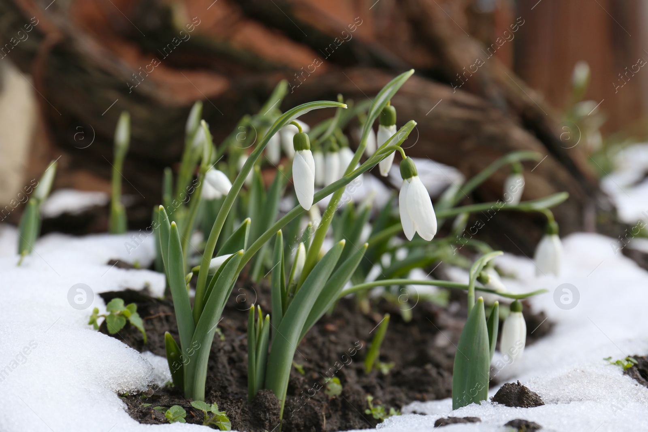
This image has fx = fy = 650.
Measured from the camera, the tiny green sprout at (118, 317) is 23 centimetres away.
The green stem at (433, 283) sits 22 centimetres from the camera.
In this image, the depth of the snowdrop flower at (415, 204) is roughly 19 centimetres.
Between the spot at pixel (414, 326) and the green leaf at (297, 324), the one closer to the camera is the green leaf at (297, 324).
